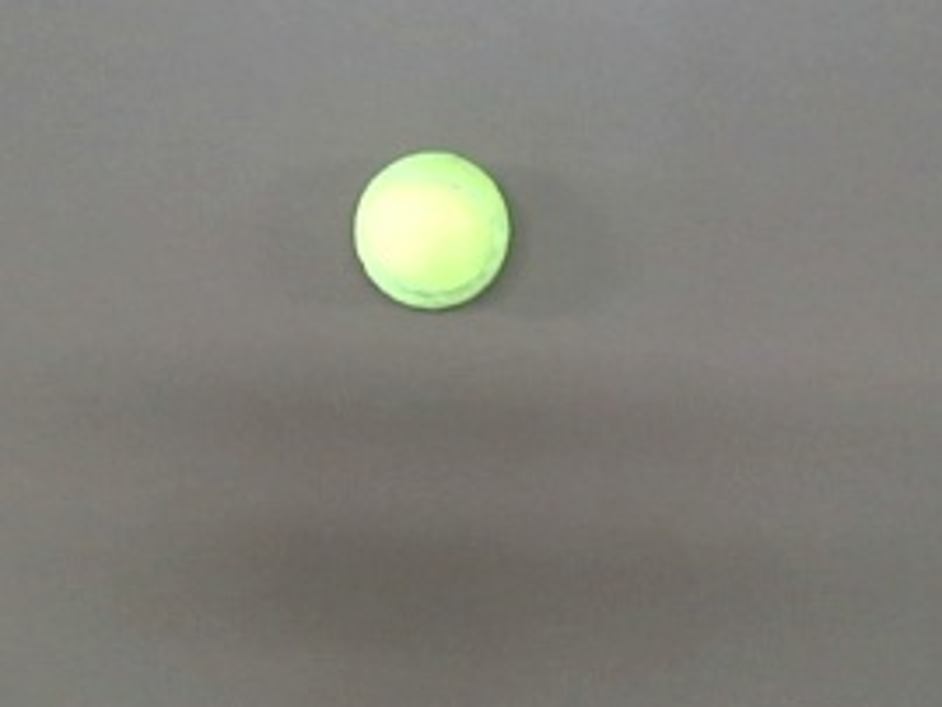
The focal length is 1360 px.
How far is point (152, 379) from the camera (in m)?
0.609
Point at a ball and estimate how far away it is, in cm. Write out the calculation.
Position in the image: (432, 232)
Endpoints: (351, 231), (513, 231)
Span in pixels = 513 − 351 = 162 px
True span ≈ 6.8 cm
Depth = focal length × true span / span in pixels = 1360 × 6.8 / 162 = 57.1 cm
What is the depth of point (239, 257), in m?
0.599
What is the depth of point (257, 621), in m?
0.624
